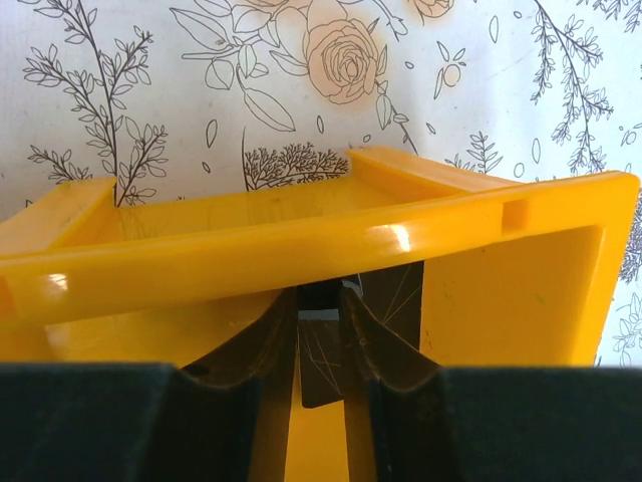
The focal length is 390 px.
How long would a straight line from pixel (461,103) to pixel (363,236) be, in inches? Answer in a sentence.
A string stretched from pixel (461,103) to pixel (363,236) would measure 4.4 in.
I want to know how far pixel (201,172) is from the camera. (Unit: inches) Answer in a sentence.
From the lens, pixel (201,172) is about 5.1 in away.
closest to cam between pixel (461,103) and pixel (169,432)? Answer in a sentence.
Between pixel (461,103) and pixel (169,432), the one more in the foreground is pixel (169,432).
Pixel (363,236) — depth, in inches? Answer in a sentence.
Along the camera's viewing axis, pixel (363,236) is 2.7 in out.
